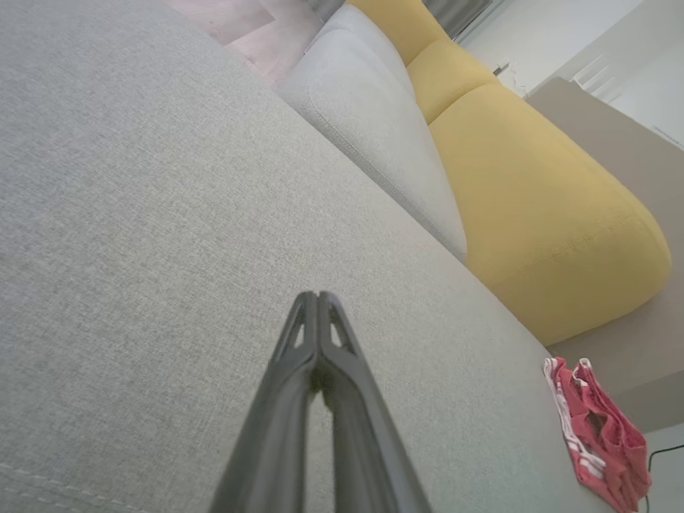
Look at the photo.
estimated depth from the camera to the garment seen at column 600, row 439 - 19.3 in
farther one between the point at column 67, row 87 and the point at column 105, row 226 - the point at column 67, row 87
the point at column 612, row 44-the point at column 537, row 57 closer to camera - the point at column 612, row 44
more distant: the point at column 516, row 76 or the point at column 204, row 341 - the point at column 516, row 76
